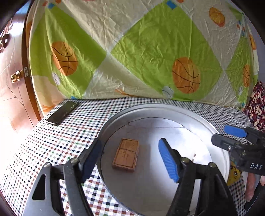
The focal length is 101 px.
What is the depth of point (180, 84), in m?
0.380
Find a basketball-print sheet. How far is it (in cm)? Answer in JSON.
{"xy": [149, 49], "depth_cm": 30.8}
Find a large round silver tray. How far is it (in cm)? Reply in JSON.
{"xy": [165, 108], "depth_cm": 27.3}
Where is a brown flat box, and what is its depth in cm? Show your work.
Position in the image: (126, 155)
Edges: (116, 151), (137, 157)
Span in the image = √((137 − 116)² + (157 − 151)²) = 22 px
True span ≈ 4.2 cm
Distance from the camera = focal length × true span / span in the image = 101 × 4.2 / 22 = 19.3 cm
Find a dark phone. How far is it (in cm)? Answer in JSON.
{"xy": [64, 113], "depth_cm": 32.8}
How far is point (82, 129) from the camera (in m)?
0.274
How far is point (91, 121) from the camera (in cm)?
30.9
